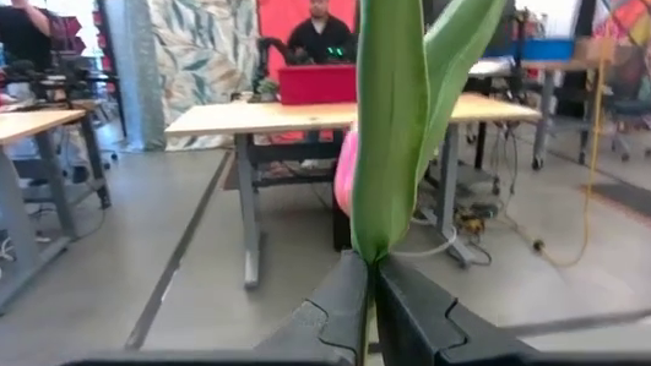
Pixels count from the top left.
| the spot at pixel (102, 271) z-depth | 7 feet |
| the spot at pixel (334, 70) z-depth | 7 feet |
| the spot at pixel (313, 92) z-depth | 8 feet |
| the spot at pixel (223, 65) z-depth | 15 feet |
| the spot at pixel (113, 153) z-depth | 15 feet |
